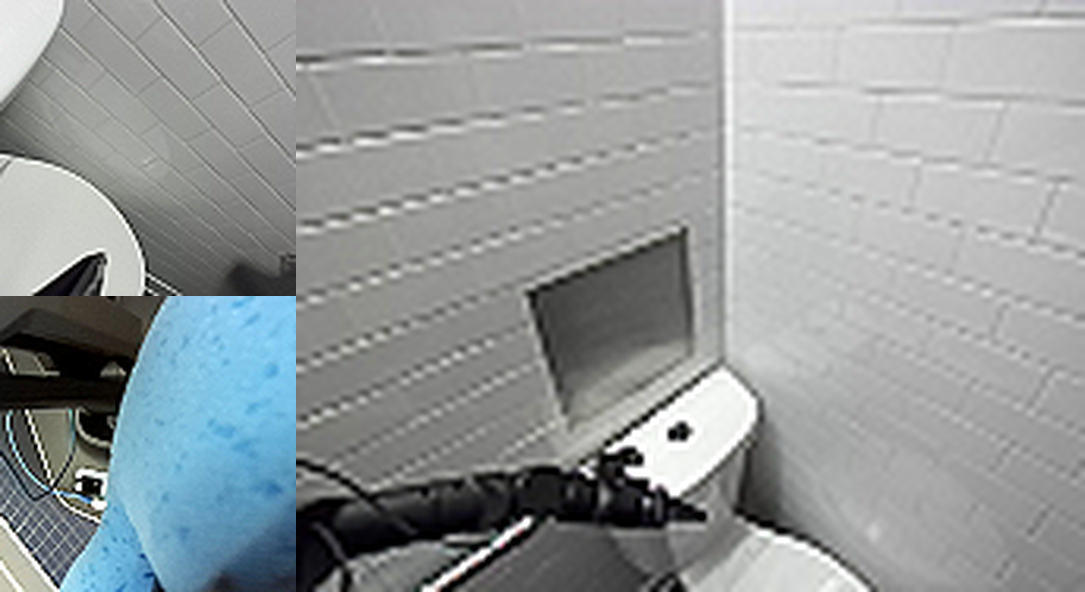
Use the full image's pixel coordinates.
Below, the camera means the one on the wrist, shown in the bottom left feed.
1. So is pixel (26,562) further from the camera than 50 centimeters, would you say?
Options: Yes | No
Yes
2. What is the distance between pixel (89,398) and pixel (54,549), measured point to point?
Options: 47.8 centimeters | 23.9 centimeters | 95.8 centimeters | 11.9 centimeters
95.8 centimeters
3. Pixel (36,319) closer than 6 centimeters to the lens?
Options: Yes | No
No
4. Say whether pixel (29,533) sits closer to the lens than pixel (89,398) does.
Options: Yes | No
No
5. How far does pixel (73,454) lie from the point of view of this shot?
Options: 5.0 centimeters | 22.7 centimeters | 10.7 centimeters | 48.4 centimeters
48.4 centimeters
6. Pixel (54,549) — depth?
Options: 253.9 centimeters | 101.0 centimeters | 160.2 centimeters | 402.5 centimeters
101.0 centimeters
7. Tell me how far into the scene pixel (96,464) sits, measured from the camera.
Options: 46.8 centimeters | 111.9 centimeters | 72.4 centimeters | 30.3 centimeters
46.8 centimeters
